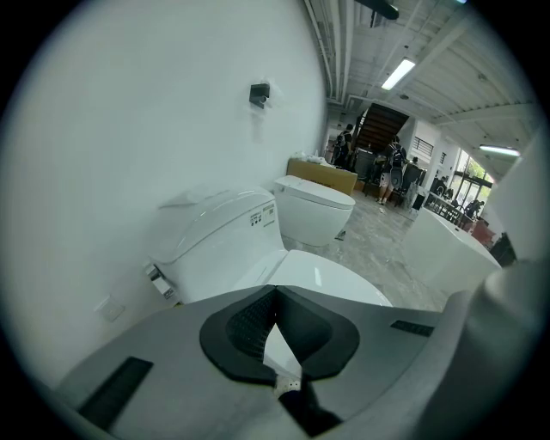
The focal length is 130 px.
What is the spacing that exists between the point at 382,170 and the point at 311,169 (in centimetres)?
299.6

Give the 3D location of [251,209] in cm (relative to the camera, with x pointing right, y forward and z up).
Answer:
(-6.5, 35.8, 2.9)

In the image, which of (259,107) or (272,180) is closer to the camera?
(259,107)

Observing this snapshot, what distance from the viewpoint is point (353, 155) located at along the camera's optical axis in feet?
11.587

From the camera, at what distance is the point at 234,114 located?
0.542 meters

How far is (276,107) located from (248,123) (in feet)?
1.340

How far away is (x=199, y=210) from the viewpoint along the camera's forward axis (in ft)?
0.767

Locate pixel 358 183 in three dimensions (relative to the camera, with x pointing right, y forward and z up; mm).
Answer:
(2626, 3567, 1135)

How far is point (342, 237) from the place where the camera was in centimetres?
134.7

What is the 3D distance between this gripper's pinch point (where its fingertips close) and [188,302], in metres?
0.238

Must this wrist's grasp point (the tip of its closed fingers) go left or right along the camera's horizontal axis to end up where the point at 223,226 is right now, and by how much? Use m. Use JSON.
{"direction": "left", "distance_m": 0.123}

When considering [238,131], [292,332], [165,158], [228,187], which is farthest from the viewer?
[238,131]

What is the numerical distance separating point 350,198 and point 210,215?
3.818ft

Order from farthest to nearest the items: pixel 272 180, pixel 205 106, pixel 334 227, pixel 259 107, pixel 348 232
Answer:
pixel 348 232 > pixel 272 180 > pixel 334 227 > pixel 259 107 > pixel 205 106

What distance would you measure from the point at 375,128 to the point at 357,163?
6.211 ft

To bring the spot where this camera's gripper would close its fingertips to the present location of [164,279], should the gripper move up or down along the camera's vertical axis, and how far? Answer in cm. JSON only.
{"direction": "down", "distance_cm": 5.4}

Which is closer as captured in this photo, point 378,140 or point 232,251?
point 232,251

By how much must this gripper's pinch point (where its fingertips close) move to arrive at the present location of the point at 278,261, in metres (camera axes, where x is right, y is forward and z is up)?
(0.008, 0.370, -0.107)

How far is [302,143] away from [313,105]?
82.5 cm

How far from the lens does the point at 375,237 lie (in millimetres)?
1443

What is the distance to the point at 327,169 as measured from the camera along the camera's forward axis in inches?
54.51

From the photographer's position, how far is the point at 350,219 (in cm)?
179.5

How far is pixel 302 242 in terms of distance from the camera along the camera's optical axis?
122.2cm

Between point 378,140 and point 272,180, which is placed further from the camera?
point 378,140

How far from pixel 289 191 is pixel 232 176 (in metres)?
0.478

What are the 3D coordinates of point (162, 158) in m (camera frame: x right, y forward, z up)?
(-0.380, 0.335, 0.208)

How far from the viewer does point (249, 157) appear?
2.626 feet
